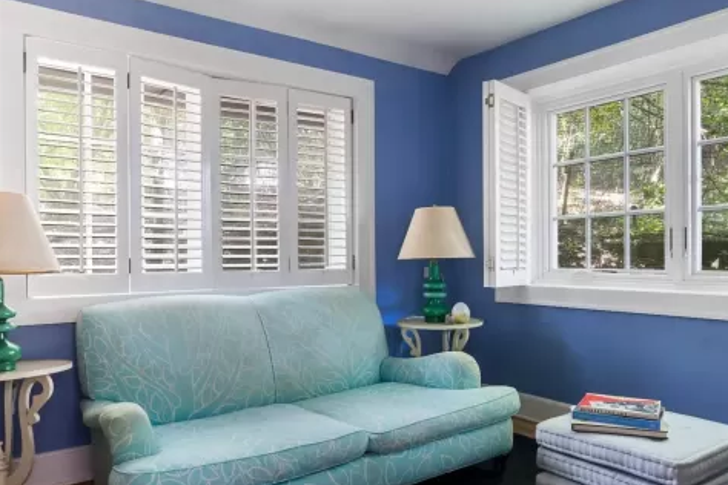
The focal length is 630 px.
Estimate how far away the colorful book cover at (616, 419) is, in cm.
248.4
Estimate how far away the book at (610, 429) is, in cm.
246.9
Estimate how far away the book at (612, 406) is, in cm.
254.7
